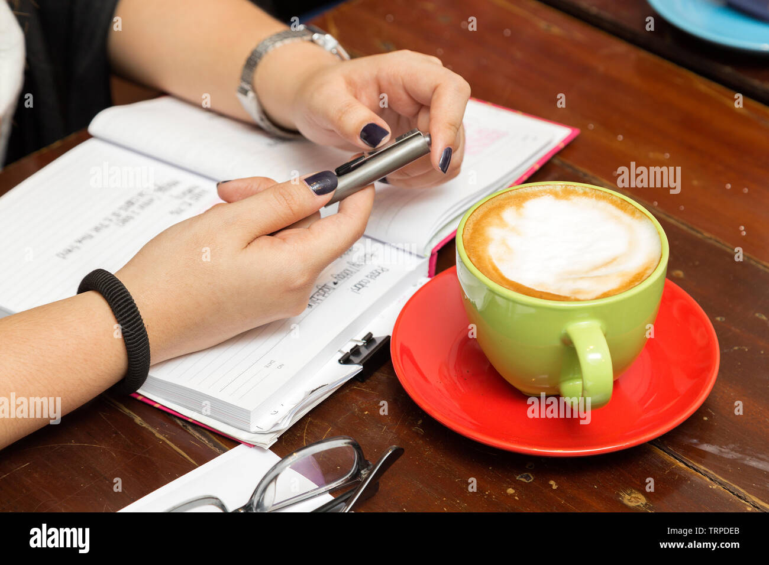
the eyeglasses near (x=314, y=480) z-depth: 49.7 cm
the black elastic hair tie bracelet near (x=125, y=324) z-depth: 54.1 cm
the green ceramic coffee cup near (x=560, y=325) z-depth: 48.1 cm
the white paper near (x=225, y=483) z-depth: 50.4 cm
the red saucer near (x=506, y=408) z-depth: 52.2 cm
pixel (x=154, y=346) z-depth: 54.5 cm
